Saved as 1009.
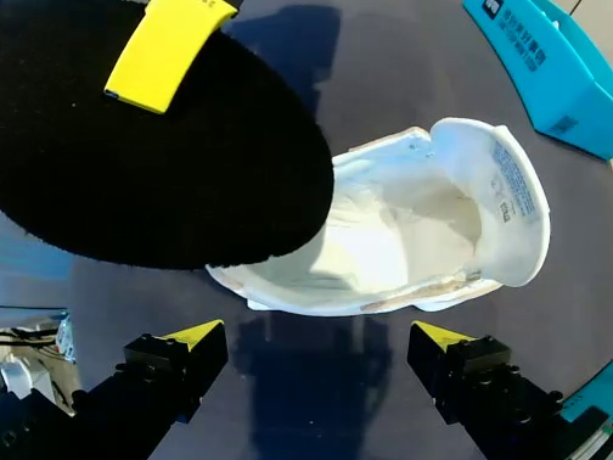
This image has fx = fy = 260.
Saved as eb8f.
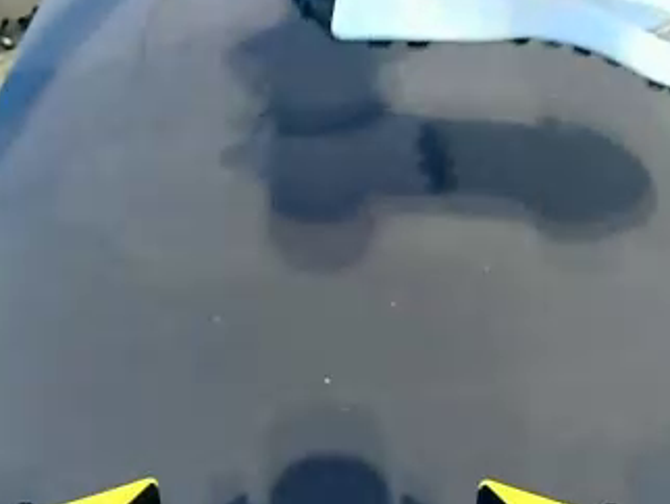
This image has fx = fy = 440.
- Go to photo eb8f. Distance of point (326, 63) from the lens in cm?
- It's about 34.8 cm away.
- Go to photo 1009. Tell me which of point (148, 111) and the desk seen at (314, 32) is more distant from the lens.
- The desk seen at (314, 32) is the farther one.
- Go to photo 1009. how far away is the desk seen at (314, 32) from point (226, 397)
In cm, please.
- Best guess: 45.0 cm.
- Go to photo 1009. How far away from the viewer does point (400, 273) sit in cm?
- I'd say 19.4 cm.
